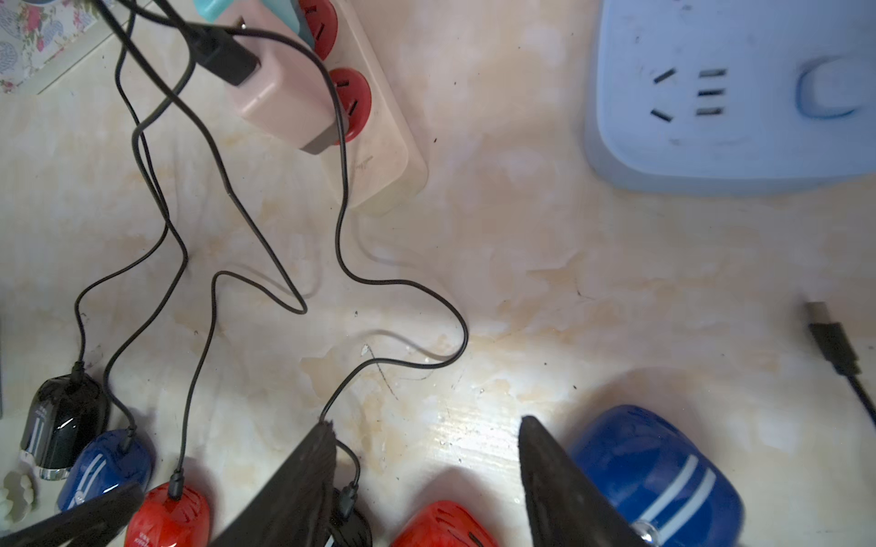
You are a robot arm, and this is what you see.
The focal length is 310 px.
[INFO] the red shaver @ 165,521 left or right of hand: left
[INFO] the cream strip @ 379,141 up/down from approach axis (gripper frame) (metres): up: 0.07
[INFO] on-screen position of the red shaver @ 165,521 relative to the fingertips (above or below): below
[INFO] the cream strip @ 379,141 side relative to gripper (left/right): left
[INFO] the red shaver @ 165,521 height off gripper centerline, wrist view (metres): down: 0.15
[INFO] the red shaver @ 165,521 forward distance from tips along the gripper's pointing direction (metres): 0.05
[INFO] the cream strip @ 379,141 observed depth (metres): 0.15
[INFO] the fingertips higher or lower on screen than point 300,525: higher
